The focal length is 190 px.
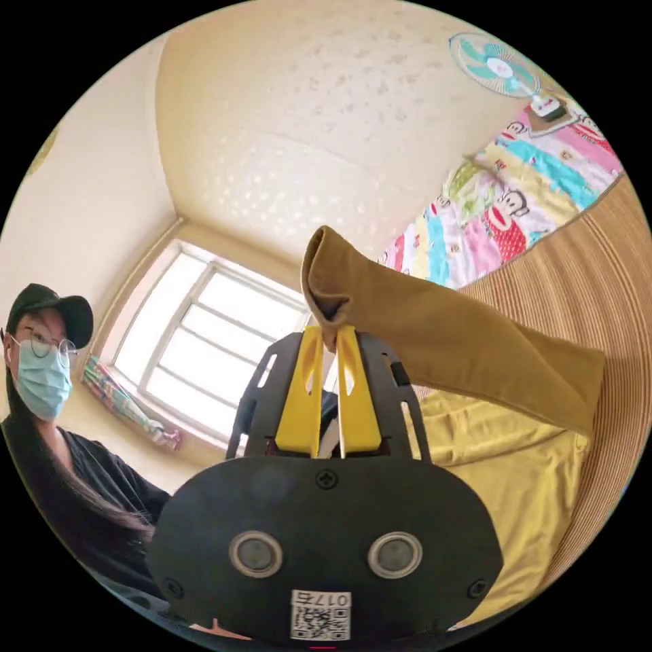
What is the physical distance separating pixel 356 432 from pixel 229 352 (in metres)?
2.281

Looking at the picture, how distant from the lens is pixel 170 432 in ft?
4.947

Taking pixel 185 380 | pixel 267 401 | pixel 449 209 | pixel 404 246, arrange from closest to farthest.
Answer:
pixel 267 401 → pixel 449 209 → pixel 404 246 → pixel 185 380

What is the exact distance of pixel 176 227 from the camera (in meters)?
1.858

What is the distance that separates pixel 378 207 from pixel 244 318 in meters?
1.845

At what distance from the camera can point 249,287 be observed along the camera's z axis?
2.273m

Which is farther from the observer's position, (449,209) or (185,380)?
(185,380)

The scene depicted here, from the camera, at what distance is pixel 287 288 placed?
2.159 meters

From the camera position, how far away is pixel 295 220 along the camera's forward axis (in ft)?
5.081

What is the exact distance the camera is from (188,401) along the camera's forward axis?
177.5cm

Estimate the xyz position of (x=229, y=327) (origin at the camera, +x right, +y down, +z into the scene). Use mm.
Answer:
(-1144, -80, 2115)

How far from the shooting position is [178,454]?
1448 millimetres

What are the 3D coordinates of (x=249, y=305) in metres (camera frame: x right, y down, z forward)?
(-0.941, -0.351, 2.237)

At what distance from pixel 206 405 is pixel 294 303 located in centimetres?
159.9

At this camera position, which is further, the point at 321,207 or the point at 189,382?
the point at 189,382

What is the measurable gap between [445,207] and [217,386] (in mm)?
2524

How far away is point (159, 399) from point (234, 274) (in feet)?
5.873

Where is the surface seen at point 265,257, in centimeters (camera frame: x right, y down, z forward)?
(-72.2, -91.5, 213.6)

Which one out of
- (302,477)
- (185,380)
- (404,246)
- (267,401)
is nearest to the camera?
(302,477)

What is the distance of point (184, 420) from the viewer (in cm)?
165.4

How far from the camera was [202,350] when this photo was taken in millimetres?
1965

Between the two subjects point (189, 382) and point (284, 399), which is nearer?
point (284, 399)

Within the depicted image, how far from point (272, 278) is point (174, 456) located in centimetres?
231.9
